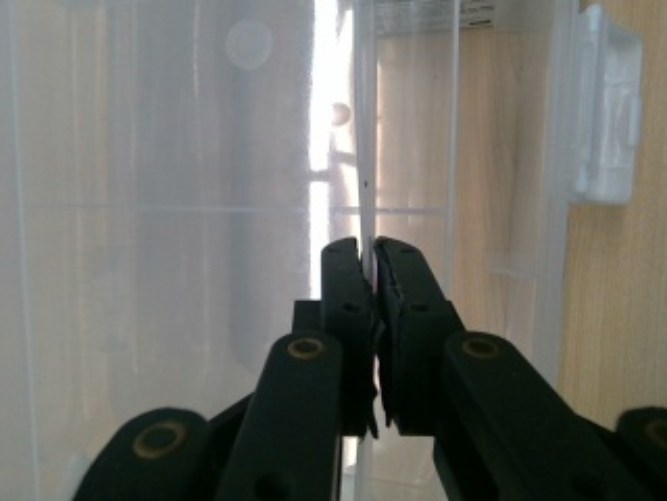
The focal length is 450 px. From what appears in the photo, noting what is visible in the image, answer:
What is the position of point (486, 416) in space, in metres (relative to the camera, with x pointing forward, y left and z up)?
(0.059, -0.020, -0.021)

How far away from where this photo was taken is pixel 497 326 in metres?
0.259

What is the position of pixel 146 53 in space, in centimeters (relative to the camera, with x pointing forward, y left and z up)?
(29.2, 12.3, 12.9)

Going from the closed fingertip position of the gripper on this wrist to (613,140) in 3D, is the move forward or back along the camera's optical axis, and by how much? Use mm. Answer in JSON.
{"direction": "forward", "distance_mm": 72}

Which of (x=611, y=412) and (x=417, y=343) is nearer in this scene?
(x=417, y=343)

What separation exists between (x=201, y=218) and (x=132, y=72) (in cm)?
10.6

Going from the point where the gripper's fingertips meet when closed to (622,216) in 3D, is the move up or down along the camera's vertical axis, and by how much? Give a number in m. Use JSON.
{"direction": "up", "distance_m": 0.025}

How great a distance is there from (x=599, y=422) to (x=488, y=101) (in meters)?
0.185

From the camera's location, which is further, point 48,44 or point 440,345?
point 48,44

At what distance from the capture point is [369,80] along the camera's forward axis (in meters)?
0.263

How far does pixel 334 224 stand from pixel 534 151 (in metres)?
0.119

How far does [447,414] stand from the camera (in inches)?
3.02

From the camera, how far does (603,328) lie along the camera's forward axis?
0.799 feet

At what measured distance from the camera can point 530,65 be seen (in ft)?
0.799

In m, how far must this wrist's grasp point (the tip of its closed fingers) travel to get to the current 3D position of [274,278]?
0.185

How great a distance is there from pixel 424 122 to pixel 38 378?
327mm

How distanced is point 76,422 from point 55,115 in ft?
0.729

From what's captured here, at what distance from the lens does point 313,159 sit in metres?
0.280

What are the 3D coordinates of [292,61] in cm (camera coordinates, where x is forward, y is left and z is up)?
(27.7, 2.5, 11.6)

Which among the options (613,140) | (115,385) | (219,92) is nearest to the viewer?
(613,140)

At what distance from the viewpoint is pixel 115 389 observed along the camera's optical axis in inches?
12.71

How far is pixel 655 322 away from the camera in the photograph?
237mm

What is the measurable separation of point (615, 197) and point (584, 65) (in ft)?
0.194

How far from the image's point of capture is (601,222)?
0.240 metres

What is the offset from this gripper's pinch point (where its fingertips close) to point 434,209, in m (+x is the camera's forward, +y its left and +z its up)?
(0.150, -0.051, 0.031)

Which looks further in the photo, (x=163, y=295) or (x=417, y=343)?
(x=163, y=295)

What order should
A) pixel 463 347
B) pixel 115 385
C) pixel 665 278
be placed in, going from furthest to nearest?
pixel 115 385 > pixel 665 278 > pixel 463 347
